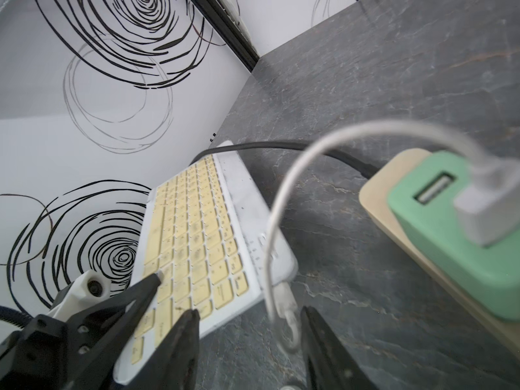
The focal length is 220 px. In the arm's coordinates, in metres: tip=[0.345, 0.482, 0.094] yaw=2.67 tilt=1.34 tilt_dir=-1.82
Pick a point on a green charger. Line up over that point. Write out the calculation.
Green charger: at (471, 256)
Where the gripper would land: (334, 352)
Error right in the picture: about 0.077 m
Error up in the picture: about -0.002 m
Picture right, in the arm's axes = (cos(yaw), sin(yaw)) = (cos(2.67), sin(2.67)) = (-0.891, 0.454)
Picture up, in the arm's axes = (-sin(yaw), cos(yaw)) = (-0.454, -0.891)
Move = error right * picture right + error up * picture up = 0.077 * (-0.891, 0.454) + (-0.002) * (-0.454, -0.891) = (-0.068, 0.037) m
New position = tip + move = (0.345, 0.482) + (-0.068, 0.037) = (0.277, 0.519) m
Distance to move = sqrt((-0.068)^2 + 0.037^2) = 0.077 m
Lined up before the move (within 0.02 m)? 0.077 >= 0.02, so no
